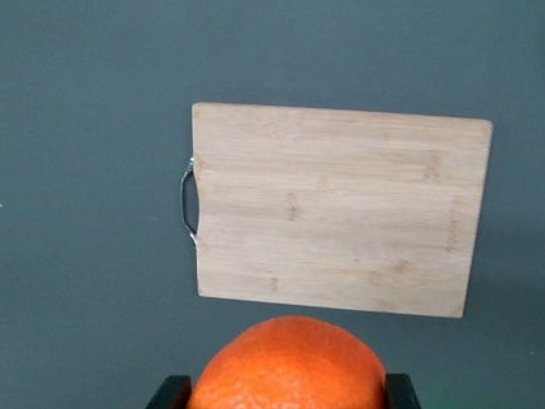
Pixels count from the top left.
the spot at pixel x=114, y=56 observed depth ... 591 mm
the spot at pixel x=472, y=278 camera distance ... 585 mm
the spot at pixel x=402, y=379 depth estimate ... 144 mm
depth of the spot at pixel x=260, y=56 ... 563 mm
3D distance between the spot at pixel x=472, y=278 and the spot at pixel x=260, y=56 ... 357 mm
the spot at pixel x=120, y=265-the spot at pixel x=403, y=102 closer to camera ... the spot at pixel x=403, y=102
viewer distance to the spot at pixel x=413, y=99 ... 546 mm
